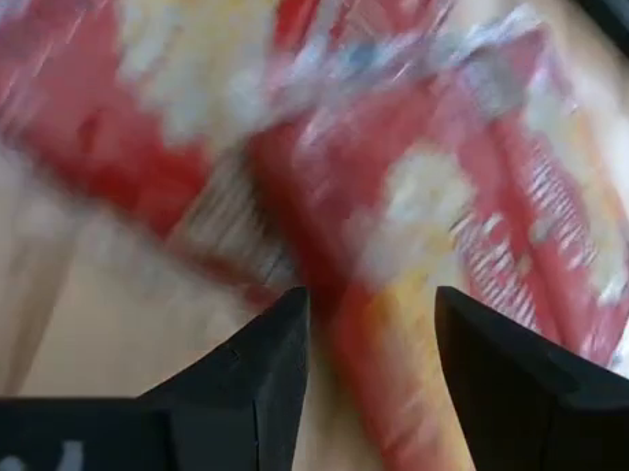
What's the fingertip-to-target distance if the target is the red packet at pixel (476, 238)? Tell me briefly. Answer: The red packet at pixel (476, 238) sits 55 mm from the gripper's fingertips.
